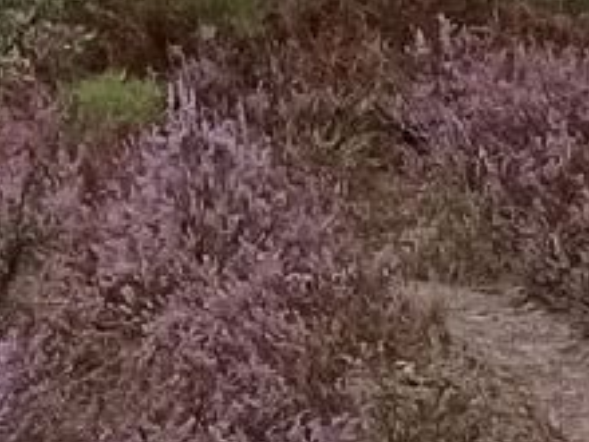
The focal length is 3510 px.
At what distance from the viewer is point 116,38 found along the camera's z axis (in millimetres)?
13517

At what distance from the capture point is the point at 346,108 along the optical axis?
40.1 ft

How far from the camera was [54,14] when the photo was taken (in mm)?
12462

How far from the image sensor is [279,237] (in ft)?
28.1

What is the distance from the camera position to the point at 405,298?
8308 mm

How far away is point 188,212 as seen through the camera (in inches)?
348

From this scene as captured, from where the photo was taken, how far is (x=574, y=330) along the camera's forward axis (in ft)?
30.7

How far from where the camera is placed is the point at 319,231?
8715 mm
